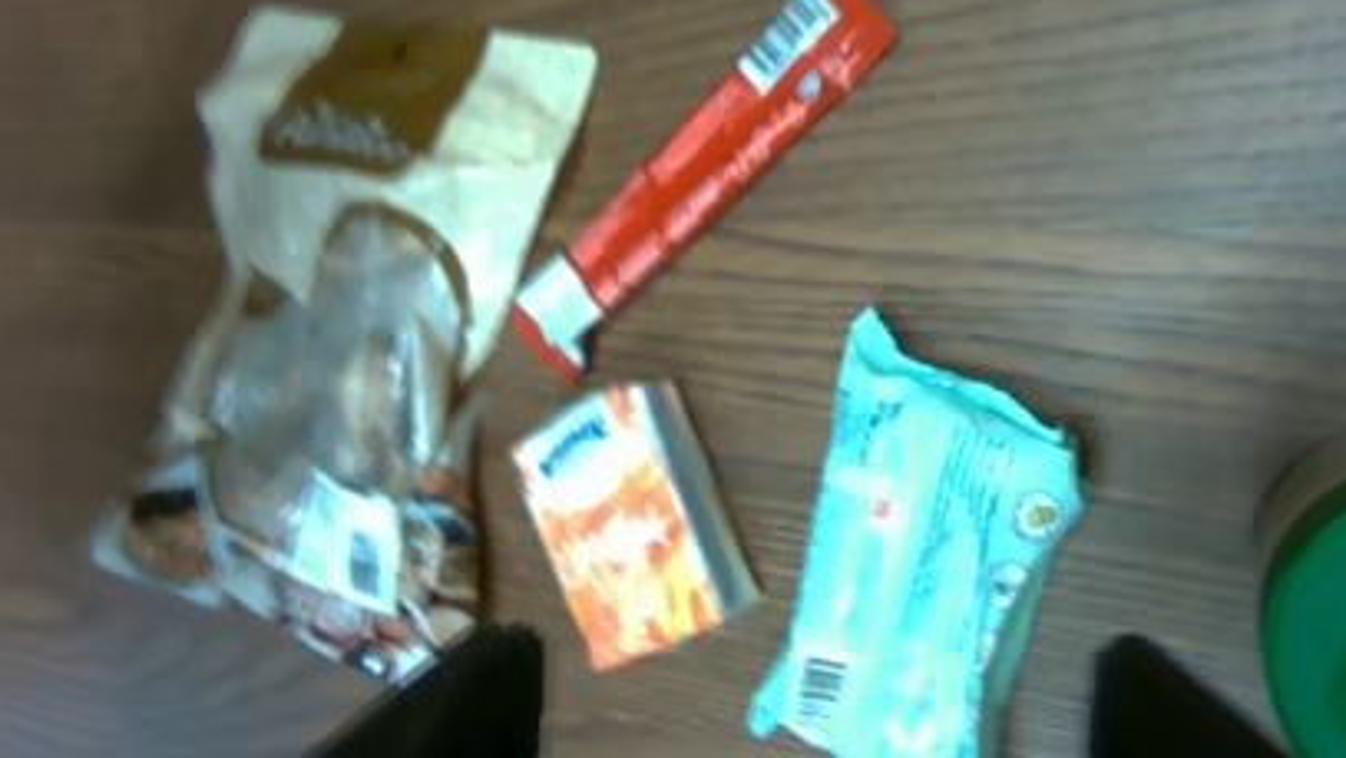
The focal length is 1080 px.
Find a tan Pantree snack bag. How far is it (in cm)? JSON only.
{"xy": [385, 127], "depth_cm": 36.0}
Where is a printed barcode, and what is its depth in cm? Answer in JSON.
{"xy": [818, 673], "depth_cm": 30.3}
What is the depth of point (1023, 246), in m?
0.303
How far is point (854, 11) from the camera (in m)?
0.317
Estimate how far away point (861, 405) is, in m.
0.295
